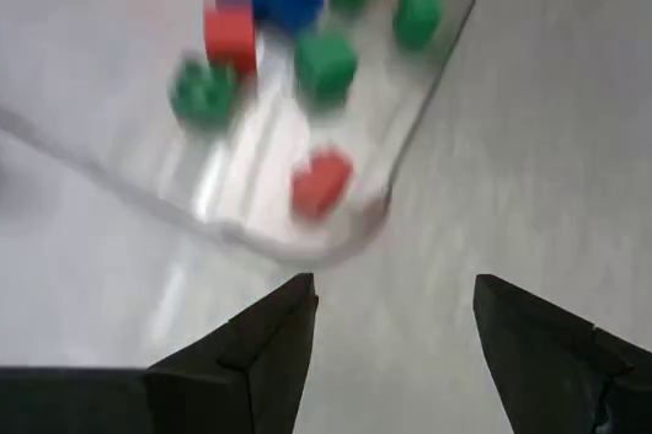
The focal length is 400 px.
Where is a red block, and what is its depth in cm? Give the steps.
Pixel: (229, 30)
Edge pixels: (206, 41), (254, 41)
Size in pixels = 254 - 206 = 48 px
Physical size ≈ 2.9 cm
Depth = focal length * physical size / size in pixels = 400 * 2.9 / 48 = 24.2 cm
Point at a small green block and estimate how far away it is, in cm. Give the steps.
Pixel: (204, 84)
Edge pixels: (196, 128), (209, 64)
Size in pixels = sqrt((209 - 196)^2 + (128 - 64)^2) = 65 px
Physical size ≈ 4.0 cm
Depth = focal length * physical size / size in pixels = 400 * 4.0 / 65 = 24.6 cm
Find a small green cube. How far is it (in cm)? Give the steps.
Pixel: (325, 57)
Edge pixels: (326, 32), (326, 101)
Size in pixels = 101 - 32 = 69 px
Physical size ≈ 4.2 cm
Depth = focal length * physical size / size in pixels = 400 * 4.2 / 69 = 24.3 cm
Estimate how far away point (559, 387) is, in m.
0.068
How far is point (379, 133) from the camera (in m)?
0.281
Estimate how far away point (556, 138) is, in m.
0.308
